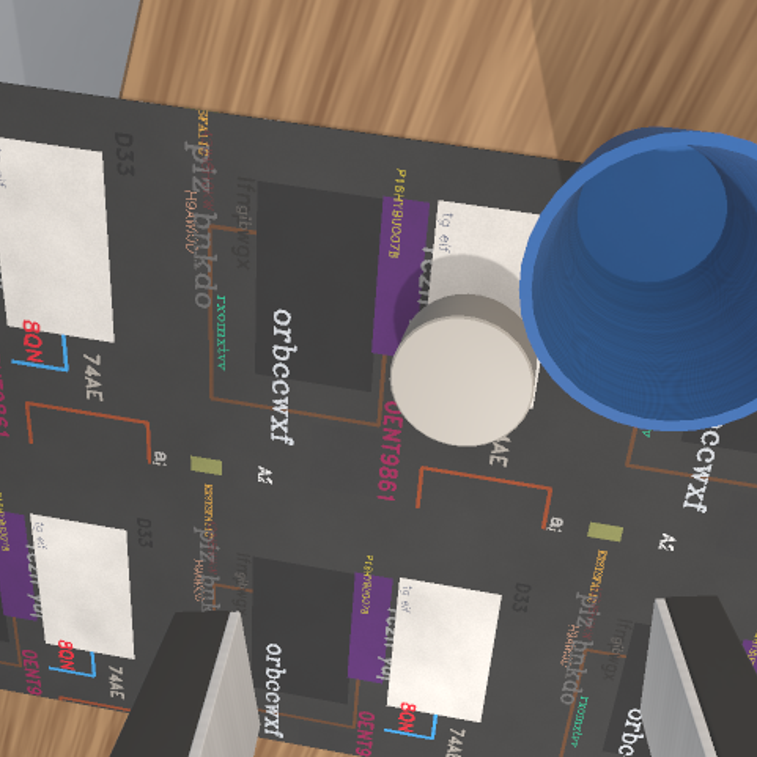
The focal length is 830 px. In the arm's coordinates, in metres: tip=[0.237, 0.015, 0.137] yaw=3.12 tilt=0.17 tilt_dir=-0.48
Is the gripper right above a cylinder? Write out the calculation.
Cylinder: pixel (465, 370)
Going straight down, the gripper lands at: (523, 258)
Error right in the image ≈ -0.017 m
Error up in the image ≈ -0.032 m
Image right, in the arm's axes = (cos(yaw), sin(yaw)) = (cos(3.12), sin(3.12)) = (-1.000, 0.022)
Image up, in the arm's axes = (-sin(yaw), cos(yaw)) = (-0.022, -1.000)
Move = error right × image right + error up × image up = -0.017 × (-1.000, 0.022) + (-0.032) × (-0.022, -1.000) = (0.018, 0.032) m
Target = tip + move = (0.237, 0.015) + (0.018, 0.032) = (0.255, 0.047) m
Distance to move = √(0.018² + 0.032²) = 0.037 m
Lined up (within 0.02 m)? 0.037 ≥ 0.02, so no
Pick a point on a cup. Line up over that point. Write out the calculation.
Cup: pixel (682, 279)
Going straight down, the gripper lands at: (523, 258)
Error right in the image ≈ 0.050 m
Error up in the image ≈ -0.003 m
Image right, in the arm's axes = (cos(yaw), sin(yaw)) = (cos(3.12), sin(3.12)) = (-1.000, 0.022)
Image up, in the arm's axes = (-sin(yaw), cos(yaw)) = (-0.022, -1.000)
Move = error right × image right + error up × image up = 0.050 × (-1.000, 0.022) + (-0.003) × (-0.022, -1.000) = (-0.050, 0.004) m
Target = tip + move = (0.237, 0.015) + (-0.050, 0.004) = (0.187, 0.019) m
Distance to move = √((-0.050)² + 0.004²) = 0.050 m
Lined up before moving (within 0.02 m)? 0.050 ≥ 0.02, so no
